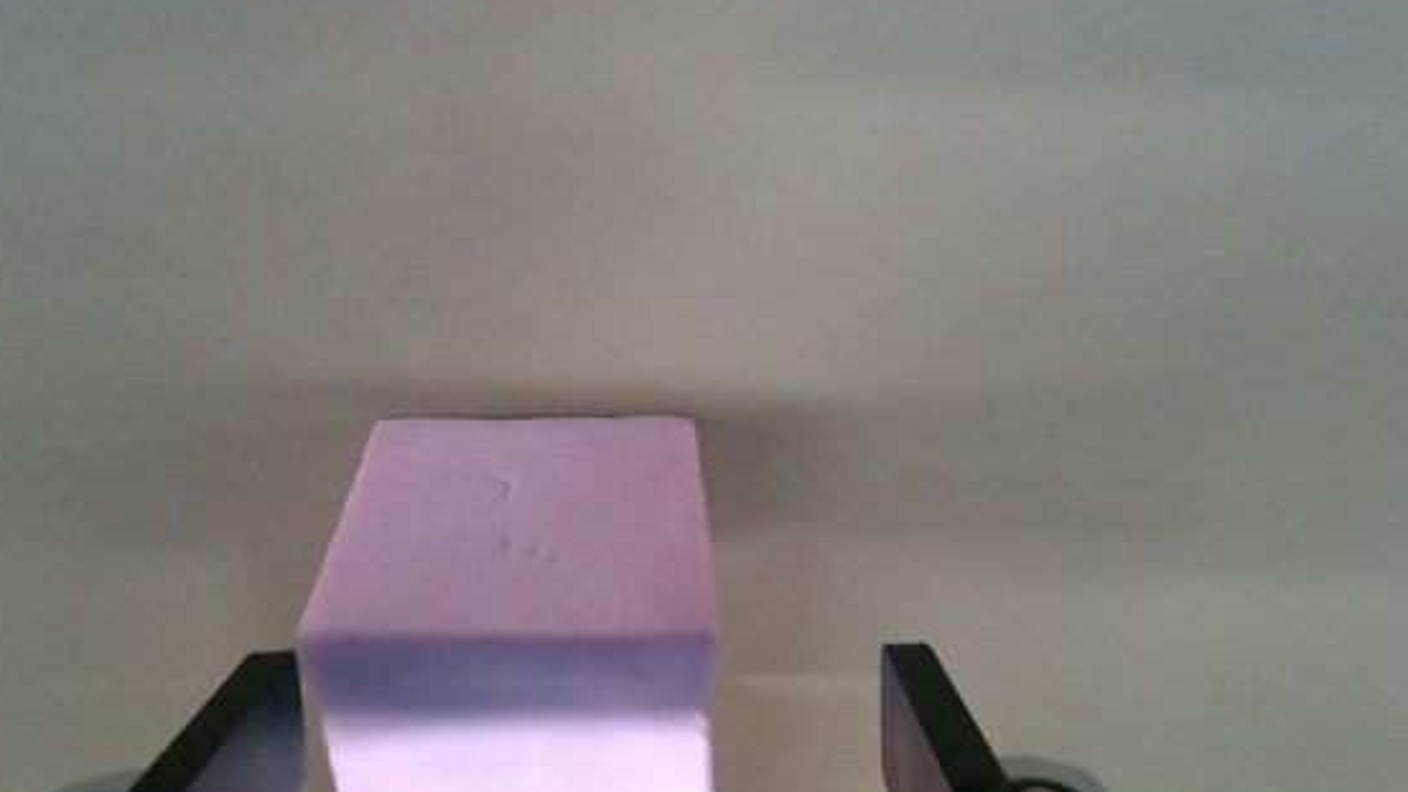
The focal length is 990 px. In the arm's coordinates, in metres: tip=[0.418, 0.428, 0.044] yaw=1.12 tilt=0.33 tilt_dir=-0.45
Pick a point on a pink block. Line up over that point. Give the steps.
Pink block: at (523, 668)
Where the gripper would land: (595, 660)
Error right in the picture ≈ -0.009 m
Error up in the picture ≈ 0.018 m
Picture right, in the arm's axes = (cos(yaw), sin(yaw)) = (cos(1.12), sin(1.12)) = (0.436, 0.900)
Picture up, in the arm's axes = (-sin(yaw), cos(yaw)) = (-0.900, 0.436)
Move = error right × picture right + error up × picture up = -0.009 × (0.436, 0.900) + 0.018 × (-0.900, 0.436) = (-0.020, 0.000) m
New position = tip + move = (0.418, 0.428) + (-0.020, 0.000) = (0.398, 0.428) m
Length of the move = √((-0.020)² + 0.000²) = 0.02000 m
Lined up to begin with (within 0.02 m)? 0.02000 ≥ 0.02, so no
